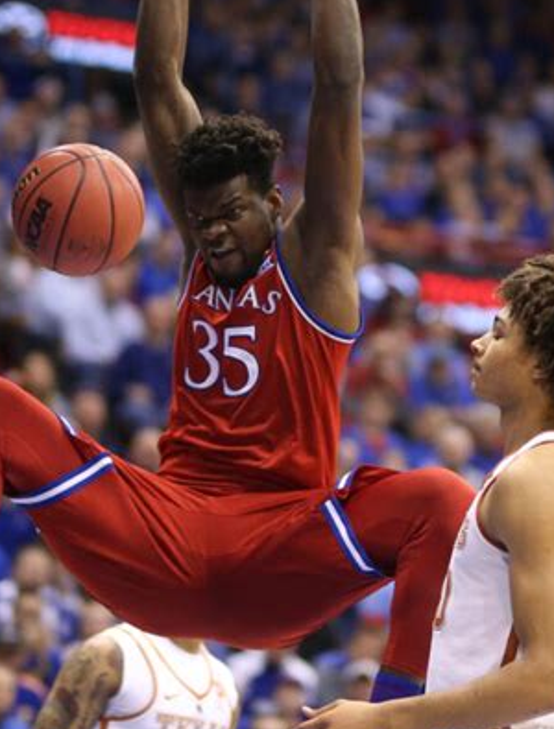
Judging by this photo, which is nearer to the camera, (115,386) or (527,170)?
(115,386)

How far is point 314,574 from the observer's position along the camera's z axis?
4.94 metres

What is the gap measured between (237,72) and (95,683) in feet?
37.0

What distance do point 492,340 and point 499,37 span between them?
17.3 m

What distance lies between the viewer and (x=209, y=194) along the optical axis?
5.21m

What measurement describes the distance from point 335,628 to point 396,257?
15.3 feet

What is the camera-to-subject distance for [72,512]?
4899 millimetres

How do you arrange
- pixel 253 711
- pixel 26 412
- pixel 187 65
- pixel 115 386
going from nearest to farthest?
pixel 26 412
pixel 253 711
pixel 115 386
pixel 187 65

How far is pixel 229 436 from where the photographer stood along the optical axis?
522 cm

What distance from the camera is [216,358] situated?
5.25 metres

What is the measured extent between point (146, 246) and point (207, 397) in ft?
28.0

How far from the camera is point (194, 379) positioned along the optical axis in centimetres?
530

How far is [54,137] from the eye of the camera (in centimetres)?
1414

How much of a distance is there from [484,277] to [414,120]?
3.43m

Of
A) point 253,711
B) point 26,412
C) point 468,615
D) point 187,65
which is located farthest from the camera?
point 187,65

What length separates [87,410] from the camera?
11404mm

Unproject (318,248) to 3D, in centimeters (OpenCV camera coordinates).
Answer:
(11, -31, 516)

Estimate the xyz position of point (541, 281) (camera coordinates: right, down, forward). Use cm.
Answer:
(57, -18, 423)

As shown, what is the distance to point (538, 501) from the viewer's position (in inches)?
153

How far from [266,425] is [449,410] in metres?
8.89

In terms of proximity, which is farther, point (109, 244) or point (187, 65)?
point (187, 65)

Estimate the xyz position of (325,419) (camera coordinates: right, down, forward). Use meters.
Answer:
(0.13, 0.15, 5.25)
